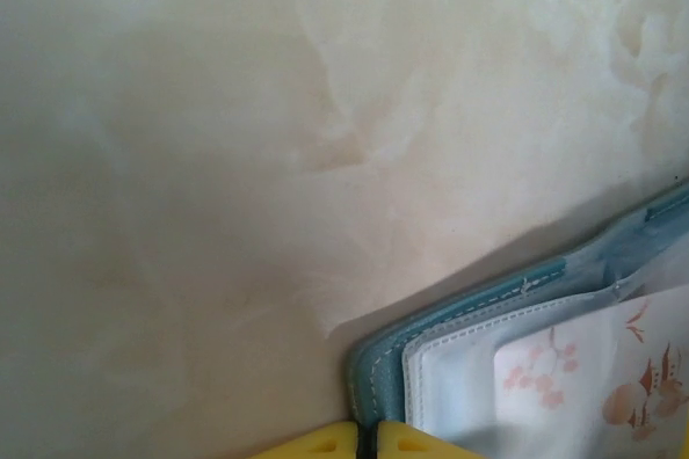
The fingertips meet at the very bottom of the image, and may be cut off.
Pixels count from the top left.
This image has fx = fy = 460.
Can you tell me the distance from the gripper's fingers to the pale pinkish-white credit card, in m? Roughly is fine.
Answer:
0.07
